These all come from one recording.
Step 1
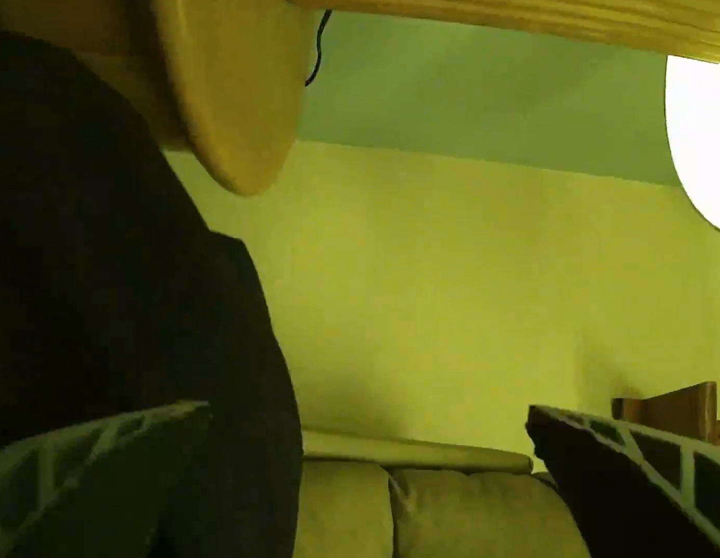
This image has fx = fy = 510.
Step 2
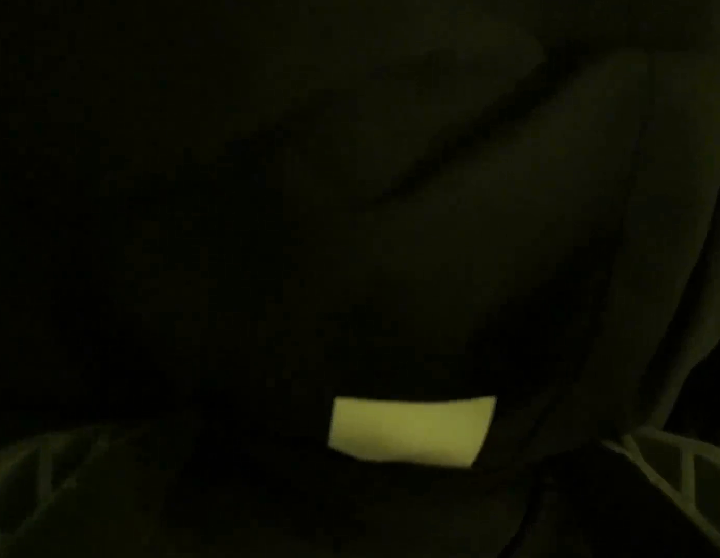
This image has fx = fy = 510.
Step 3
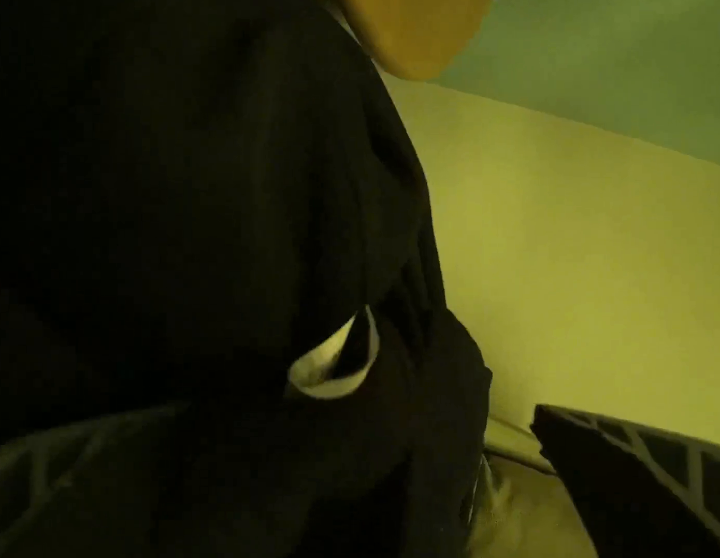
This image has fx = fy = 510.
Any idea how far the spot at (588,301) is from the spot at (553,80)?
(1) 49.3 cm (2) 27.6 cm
1

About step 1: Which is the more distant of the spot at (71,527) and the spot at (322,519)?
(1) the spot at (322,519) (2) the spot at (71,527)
1

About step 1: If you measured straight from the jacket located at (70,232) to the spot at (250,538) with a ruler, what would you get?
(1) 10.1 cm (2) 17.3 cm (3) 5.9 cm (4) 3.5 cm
1

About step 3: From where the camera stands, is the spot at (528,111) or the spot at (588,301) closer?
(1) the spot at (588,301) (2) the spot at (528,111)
1

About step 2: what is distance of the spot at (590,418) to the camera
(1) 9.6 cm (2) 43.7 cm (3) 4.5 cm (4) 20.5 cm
1

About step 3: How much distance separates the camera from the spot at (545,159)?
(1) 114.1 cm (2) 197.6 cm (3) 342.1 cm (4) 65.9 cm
1

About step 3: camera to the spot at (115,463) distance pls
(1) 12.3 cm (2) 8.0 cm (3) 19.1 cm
2

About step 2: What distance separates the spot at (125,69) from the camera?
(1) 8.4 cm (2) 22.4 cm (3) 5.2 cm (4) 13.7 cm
1

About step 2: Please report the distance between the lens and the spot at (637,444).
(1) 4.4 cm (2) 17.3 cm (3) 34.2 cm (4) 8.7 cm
4

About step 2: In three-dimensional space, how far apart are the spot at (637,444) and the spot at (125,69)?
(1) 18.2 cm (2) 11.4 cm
2

